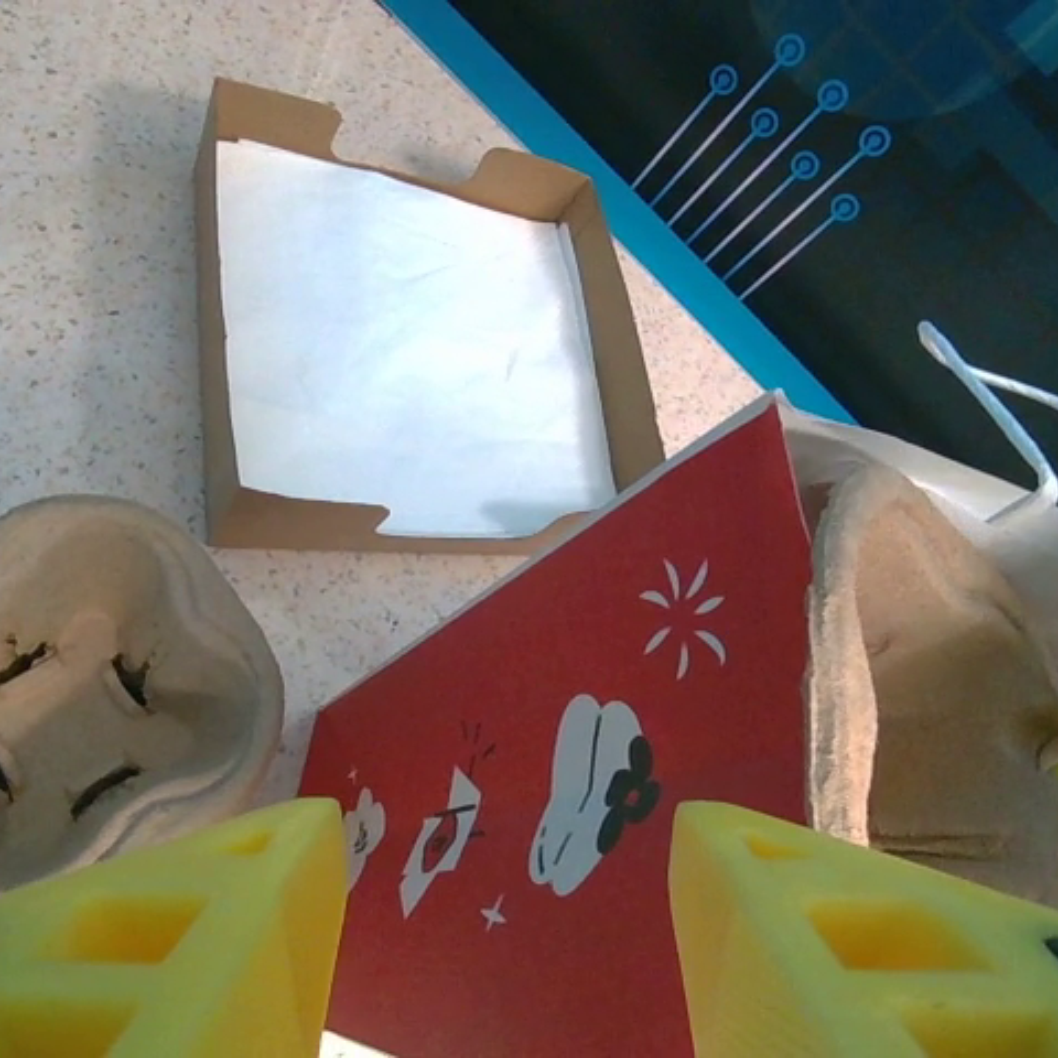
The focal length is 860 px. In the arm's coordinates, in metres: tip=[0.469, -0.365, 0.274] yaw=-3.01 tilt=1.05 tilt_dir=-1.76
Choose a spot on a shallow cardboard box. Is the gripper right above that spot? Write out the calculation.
Shallow cardboard box: pixel (512, 181)
Going straight down, the gripper lands at: (160, 935)
Offset right in the image ≈ 0.110 m
Offset up in the image ≈ 0.379 m
Image right, in the arm's axes = (cos(yaw), sin(yaw)) = (cos(-3.01), sin(-3.01)) = (-0.991, -0.131)
Image up, in the arm's axes = (-sin(yaw), cos(yaw)) = (0.131, -0.991)
Move = offset right * image right + offset up * image up = 0.110 * (-0.991, -0.131) + 0.379 * (0.131, -0.991) = (-0.059, -0.390) m
New position = tip + move = (0.469, -0.365) + (-0.059, -0.390) = (0.410, -0.755) m
Distance to move = sqrt((-0.059)^2 + (-0.390)^2) = 0.394 m
Lined up (within 0.02 m)? 0.394 >= 0.02, so no
